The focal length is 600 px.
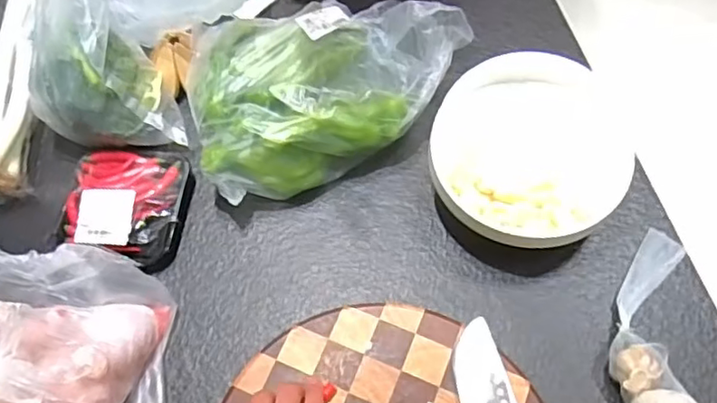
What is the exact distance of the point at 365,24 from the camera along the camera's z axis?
2.259ft

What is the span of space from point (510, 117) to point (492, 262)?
154mm

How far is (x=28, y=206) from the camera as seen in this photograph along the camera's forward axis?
2.271 feet

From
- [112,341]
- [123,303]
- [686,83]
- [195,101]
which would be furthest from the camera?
[686,83]

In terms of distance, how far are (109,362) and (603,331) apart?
467 mm

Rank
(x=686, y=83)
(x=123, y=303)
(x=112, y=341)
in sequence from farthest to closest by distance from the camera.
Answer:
1. (x=686, y=83)
2. (x=123, y=303)
3. (x=112, y=341)

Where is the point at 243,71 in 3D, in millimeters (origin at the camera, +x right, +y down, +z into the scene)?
(-127, -144, 660)

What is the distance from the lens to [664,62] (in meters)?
1.837

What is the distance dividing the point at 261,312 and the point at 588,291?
33.7 cm

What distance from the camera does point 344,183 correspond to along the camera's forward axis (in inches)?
27.22

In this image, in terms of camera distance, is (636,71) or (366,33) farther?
(636,71)

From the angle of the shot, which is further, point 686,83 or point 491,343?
point 686,83

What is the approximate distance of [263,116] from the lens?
0.634 meters

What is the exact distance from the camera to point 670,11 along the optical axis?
1.775m

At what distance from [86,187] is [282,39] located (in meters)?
0.275

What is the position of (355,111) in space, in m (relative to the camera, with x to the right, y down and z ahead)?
(-0.003, -0.095, 0.636)

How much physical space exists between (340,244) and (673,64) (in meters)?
1.584

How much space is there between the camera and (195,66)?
70.2 cm

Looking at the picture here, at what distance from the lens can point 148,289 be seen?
616 millimetres

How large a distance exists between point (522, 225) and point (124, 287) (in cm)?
40.1

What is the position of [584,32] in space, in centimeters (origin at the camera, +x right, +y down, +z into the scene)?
(69.8, -52.4, 187.1)

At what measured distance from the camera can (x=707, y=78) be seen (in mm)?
1794

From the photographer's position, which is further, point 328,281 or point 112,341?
point 328,281
